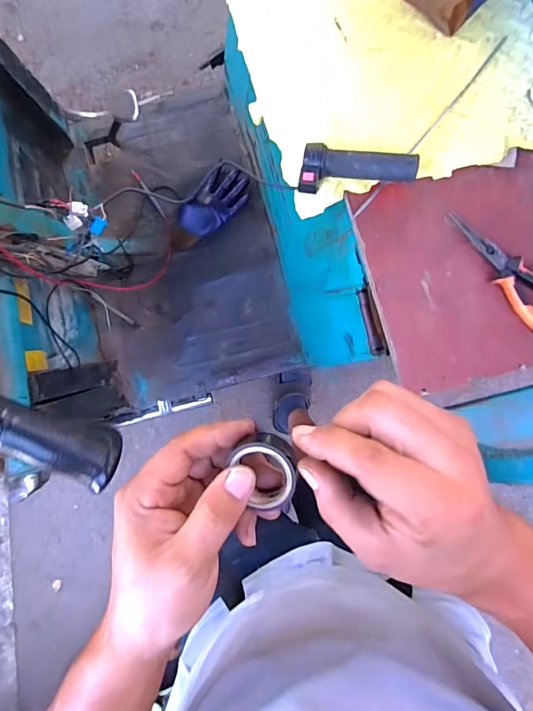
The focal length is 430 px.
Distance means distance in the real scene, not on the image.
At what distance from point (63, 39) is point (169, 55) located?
0.355 m

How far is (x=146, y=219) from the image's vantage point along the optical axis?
97.4 cm

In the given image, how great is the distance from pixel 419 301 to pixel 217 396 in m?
0.856

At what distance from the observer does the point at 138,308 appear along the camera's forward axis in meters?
0.958

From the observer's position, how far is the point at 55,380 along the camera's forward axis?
72.3 centimetres

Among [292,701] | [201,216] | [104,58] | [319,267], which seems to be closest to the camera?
[292,701]

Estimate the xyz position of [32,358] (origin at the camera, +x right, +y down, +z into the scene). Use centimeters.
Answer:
(-41.5, 0.2, 74.1)

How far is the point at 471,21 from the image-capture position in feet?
1.856

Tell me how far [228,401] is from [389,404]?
3.637 feet

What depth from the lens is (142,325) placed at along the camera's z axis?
96.2 cm

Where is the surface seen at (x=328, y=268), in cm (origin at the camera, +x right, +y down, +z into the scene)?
(9.8, -14.3, 69.5)

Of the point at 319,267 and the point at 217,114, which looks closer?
the point at 319,267

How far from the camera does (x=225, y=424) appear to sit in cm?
27.7

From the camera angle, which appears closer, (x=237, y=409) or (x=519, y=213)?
(x=519, y=213)

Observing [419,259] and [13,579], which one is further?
[13,579]

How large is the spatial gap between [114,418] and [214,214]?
513 mm

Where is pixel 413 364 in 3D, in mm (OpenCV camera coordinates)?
(188, 8, 573)

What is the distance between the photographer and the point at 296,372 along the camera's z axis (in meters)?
1.271

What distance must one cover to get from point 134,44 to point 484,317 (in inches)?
54.45

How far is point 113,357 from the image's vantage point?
958 mm

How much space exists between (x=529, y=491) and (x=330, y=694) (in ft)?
4.350

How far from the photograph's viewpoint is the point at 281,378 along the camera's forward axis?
4.204 feet

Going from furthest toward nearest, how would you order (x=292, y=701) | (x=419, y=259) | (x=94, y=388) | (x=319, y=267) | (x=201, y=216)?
(x=201, y=216) > (x=94, y=388) > (x=319, y=267) > (x=419, y=259) > (x=292, y=701)
